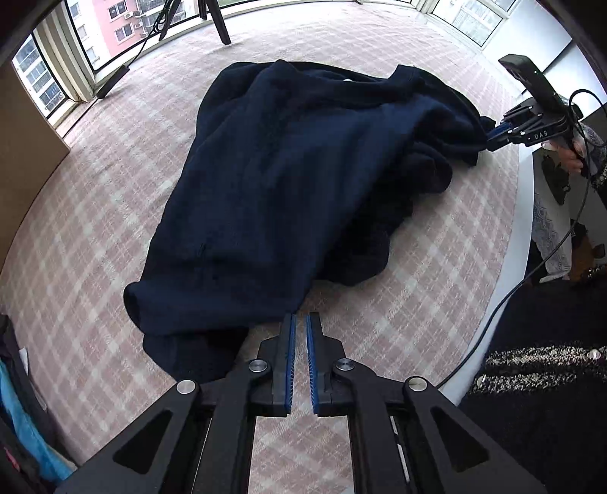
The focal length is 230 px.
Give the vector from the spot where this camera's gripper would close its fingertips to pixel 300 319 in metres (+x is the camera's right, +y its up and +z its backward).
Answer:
(0.000, -0.017, -0.060)

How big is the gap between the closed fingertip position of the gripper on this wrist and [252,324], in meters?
0.05

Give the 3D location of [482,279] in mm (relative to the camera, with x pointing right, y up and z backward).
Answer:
(233, -28, -232)

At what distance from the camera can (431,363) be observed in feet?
0.64

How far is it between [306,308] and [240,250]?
0.242 ft

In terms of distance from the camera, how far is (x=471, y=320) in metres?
0.21

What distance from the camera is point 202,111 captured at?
218 millimetres

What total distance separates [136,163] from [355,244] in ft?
0.87

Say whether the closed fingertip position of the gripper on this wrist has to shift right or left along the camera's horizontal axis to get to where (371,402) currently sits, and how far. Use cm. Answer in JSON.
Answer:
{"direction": "right", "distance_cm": 2.1}

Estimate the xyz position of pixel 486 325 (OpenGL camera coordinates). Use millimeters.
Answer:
(232, -84, -215)

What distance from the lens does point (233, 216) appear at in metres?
0.17

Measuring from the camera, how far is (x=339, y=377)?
7.0 cm

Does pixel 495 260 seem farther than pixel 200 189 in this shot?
Yes

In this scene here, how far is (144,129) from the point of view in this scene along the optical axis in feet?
0.76

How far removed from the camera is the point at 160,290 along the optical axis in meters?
0.16

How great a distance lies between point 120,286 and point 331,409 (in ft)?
0.71

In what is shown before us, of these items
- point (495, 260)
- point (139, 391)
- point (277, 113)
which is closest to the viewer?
point (139, 391)

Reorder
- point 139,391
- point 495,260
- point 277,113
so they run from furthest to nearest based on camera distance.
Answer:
point 495,260 → point 277,113 → point 139,391

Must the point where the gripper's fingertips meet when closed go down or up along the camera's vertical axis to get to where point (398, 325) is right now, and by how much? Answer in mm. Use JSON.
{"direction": "down", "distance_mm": 29}

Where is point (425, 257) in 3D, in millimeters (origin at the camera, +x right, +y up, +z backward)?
(135, 0, -227)

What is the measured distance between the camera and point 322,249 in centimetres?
17.1

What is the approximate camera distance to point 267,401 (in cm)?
6.2

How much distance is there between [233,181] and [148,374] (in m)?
0.19

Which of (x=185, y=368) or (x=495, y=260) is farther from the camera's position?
(x=495, y=260)

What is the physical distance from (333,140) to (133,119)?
300 mm

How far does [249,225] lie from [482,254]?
29.1 cm

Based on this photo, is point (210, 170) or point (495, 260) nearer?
point (210, 170)
